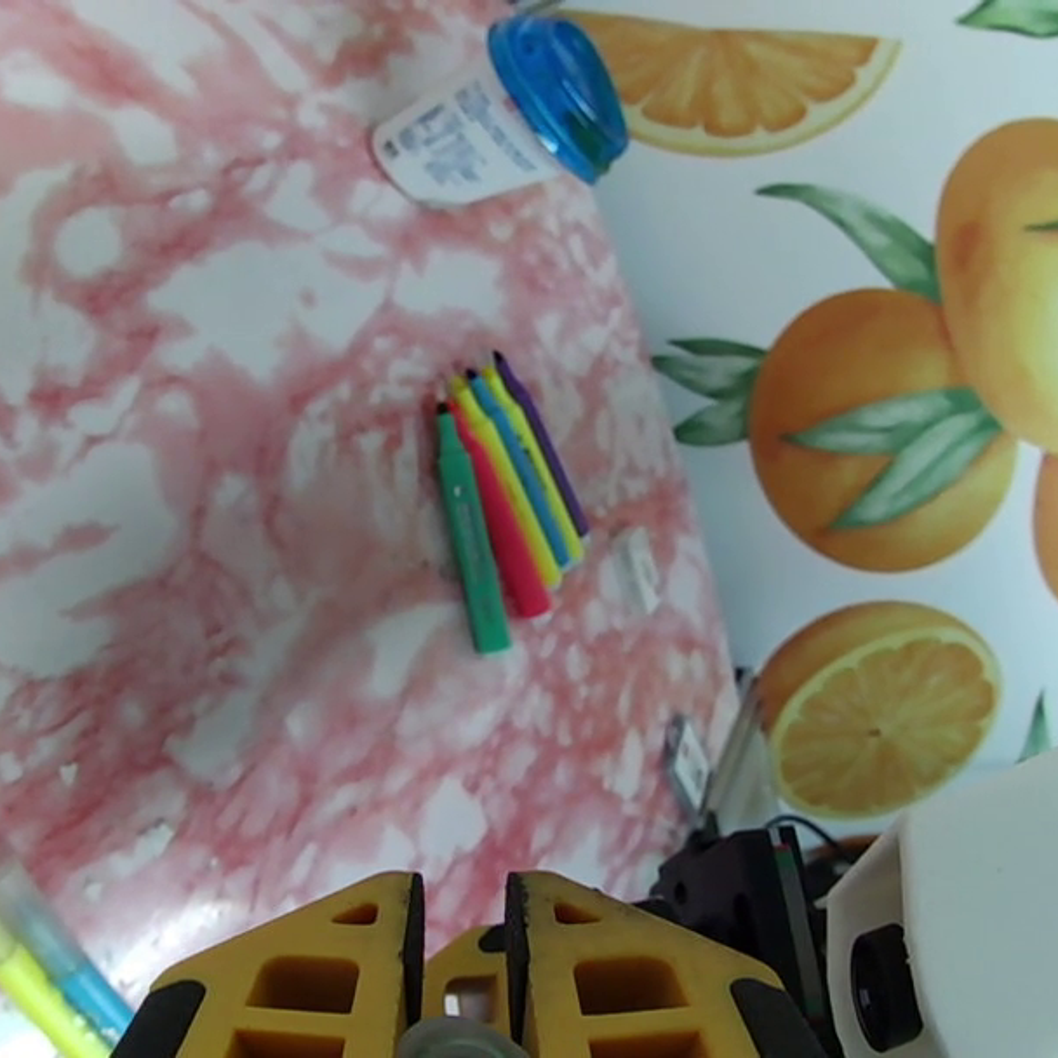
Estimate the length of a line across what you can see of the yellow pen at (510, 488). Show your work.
Actual size ≈ 11.8 cm
Endpoints: (457, 378), (557, 584)
Size in pixels = √((557 − 457)² + (584 − 378)²) = 229 px
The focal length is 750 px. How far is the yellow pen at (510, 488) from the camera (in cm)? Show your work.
Depth = focal length × actual size ÷ size in pixels = 750 × 11.8 ÷ 229 = 38.6 cm
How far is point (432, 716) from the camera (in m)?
0.315
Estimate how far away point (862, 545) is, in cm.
62.7
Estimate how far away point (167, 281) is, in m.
0.236
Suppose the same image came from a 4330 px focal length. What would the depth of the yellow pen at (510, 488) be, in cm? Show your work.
Depth = focal length × actual size ÷ size in pixels = 4330 × 11.8 ÷ 229 = 223.1 cm
